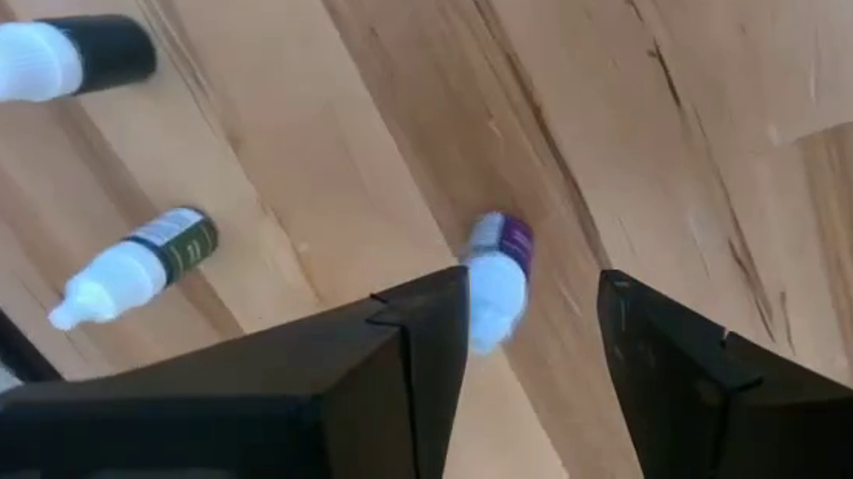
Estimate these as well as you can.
[request] If this photo were rotated 180 degrees, which side would the white cap @ (37,65) be on, right or left?
[reply] right
[request] Were the photo reflected across its vertical midline, where would the white cap @ (37,65) end up, left or right?
[reply] right
[request] Which direction, right or left, do you sweep the small white-capped bottle @ (142,264) to get it closer to the gripper, as the camera sees it?
[reply] right
[request] Would the right arm have the shorter reach to the small white-capped bottle @ (142,264), if arms stood at the photo's left and right edges?
[reply] no
